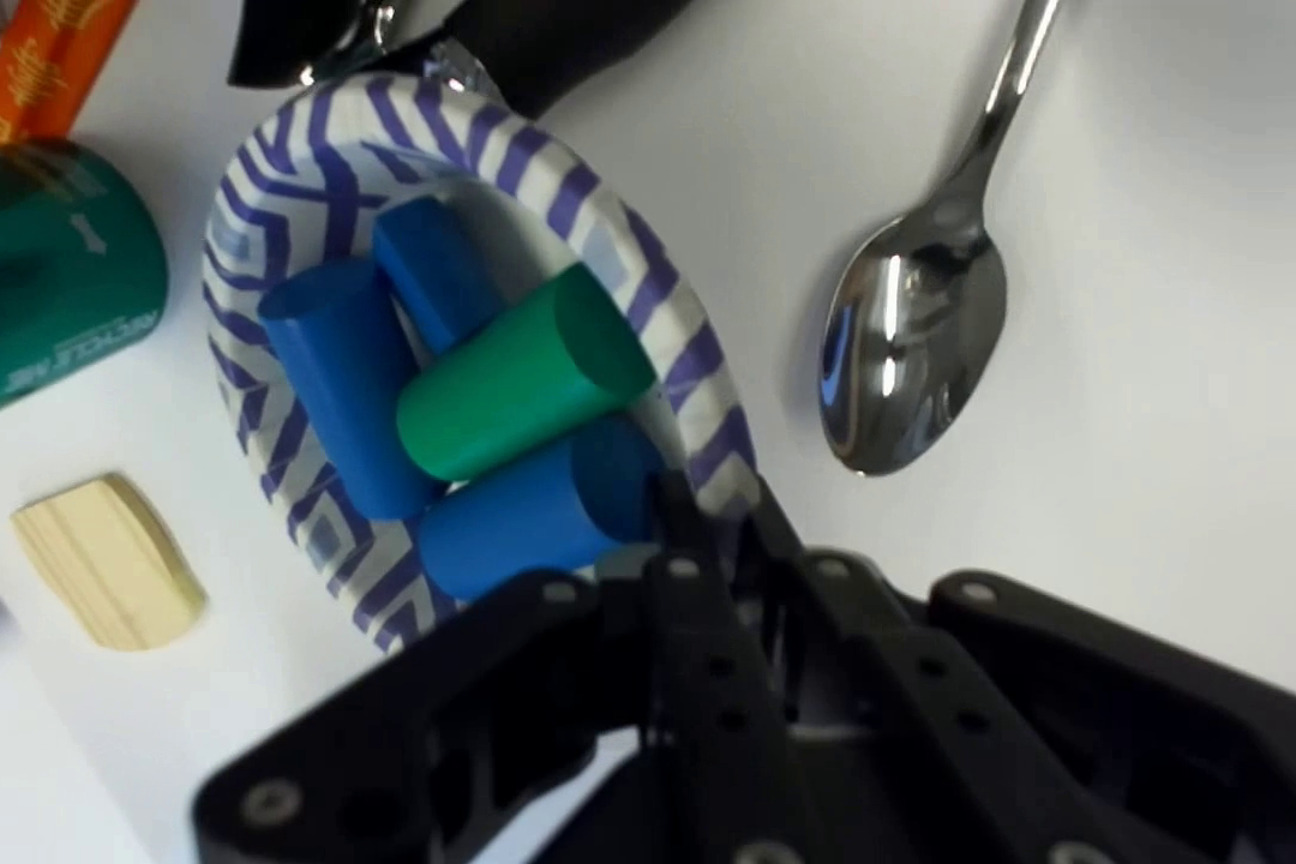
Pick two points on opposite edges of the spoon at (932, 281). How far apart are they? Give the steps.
True size ≈ 9.0 cm
Opposite edges: (845, 465), (1029, 81)
Size in pixels = √((1029 − 845)² + (465 − 81)²) = 426 px
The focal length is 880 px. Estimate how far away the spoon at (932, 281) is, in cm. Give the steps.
Distance = focal length × true size / size in pixels = 880 × 9.0 / 426 = 18.6 cm
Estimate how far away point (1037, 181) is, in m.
0.19
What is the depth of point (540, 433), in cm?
19.7
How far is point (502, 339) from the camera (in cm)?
19.3
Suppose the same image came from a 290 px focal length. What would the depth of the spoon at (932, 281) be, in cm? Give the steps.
Distance = focal length × true size / size in pixels = 290 × 9.0 / 426 = 6.1 cm
